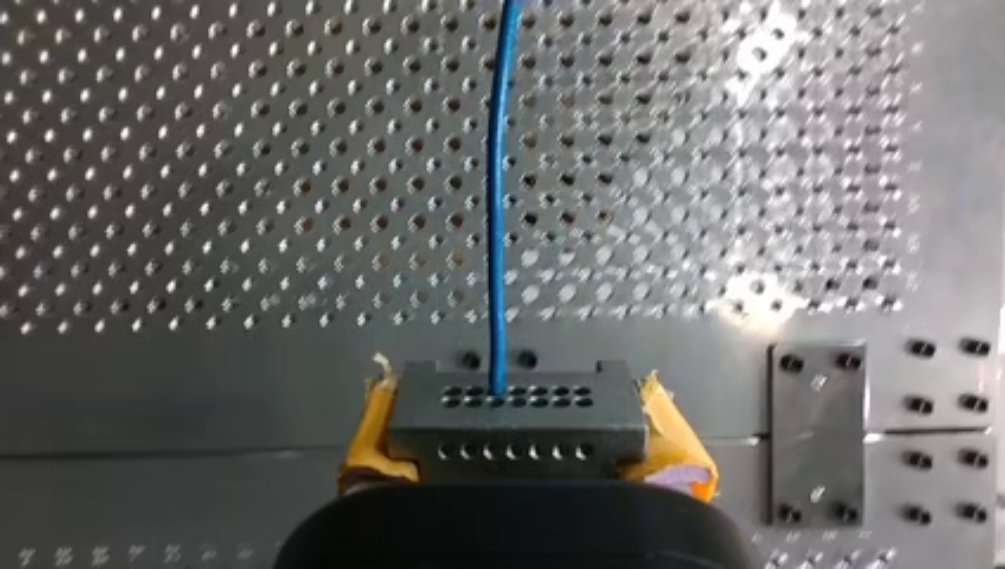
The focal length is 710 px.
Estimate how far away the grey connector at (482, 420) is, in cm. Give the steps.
Real span: about 4.3 cm
Endpoints: (392, 420), (643, 420)
Span in pixels = 643 - 392 = 251 px
Distance = focal length * real span / span in pixels = 710 * 4.3 / 251 = 12.2 cm
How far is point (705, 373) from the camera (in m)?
0.385
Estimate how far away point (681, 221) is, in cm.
38.0
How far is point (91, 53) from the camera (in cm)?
37.3
